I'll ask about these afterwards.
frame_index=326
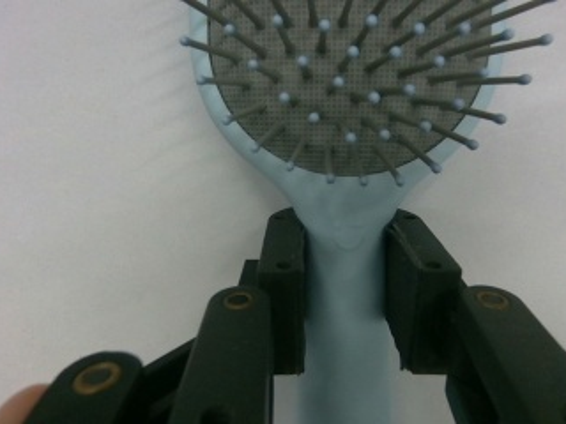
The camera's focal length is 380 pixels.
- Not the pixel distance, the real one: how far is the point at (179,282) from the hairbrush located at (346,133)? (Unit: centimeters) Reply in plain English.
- About 6.7 centimetres apart.
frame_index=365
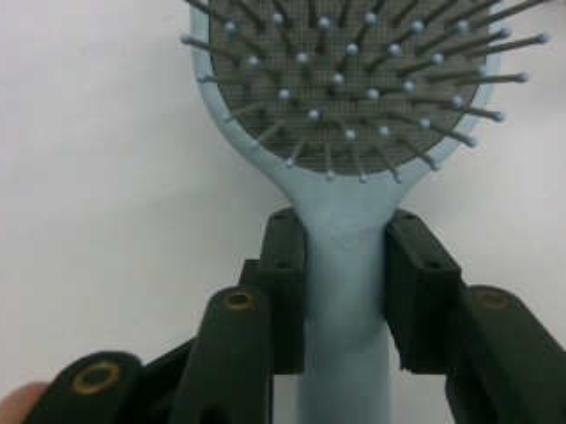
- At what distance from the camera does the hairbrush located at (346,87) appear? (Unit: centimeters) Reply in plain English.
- 7.8 centimetres from the camera.
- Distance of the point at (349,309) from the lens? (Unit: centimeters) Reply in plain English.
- Looks like 8.8 centimetres.
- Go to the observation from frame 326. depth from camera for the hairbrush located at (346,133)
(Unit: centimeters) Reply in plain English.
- Around 7.5 centimetres.
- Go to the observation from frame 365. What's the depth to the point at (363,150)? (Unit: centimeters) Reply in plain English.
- 8.2 centimetres, roughly.
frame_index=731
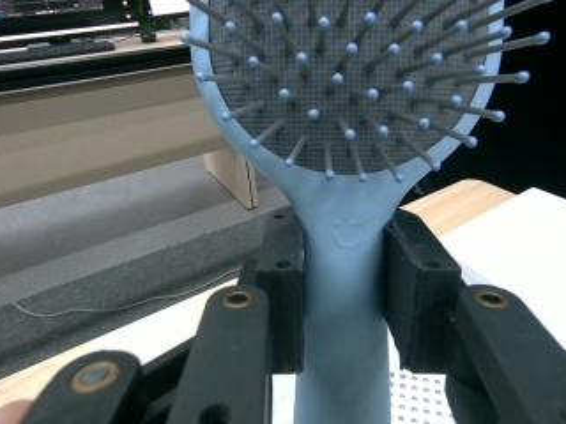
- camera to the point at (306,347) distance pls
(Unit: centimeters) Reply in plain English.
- Estimated at 9.6 centimetres.
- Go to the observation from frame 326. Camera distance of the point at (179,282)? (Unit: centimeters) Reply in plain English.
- Its depth is about 11.2 centimetres.
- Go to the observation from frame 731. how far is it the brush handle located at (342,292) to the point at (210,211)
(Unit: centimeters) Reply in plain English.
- roughly 185.0 centimetres
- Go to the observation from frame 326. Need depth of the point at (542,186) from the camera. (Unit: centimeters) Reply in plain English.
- Maybe 10.5 centimetres.
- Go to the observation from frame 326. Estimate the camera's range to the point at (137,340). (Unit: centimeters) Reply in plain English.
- That's 11.5 centimetres.
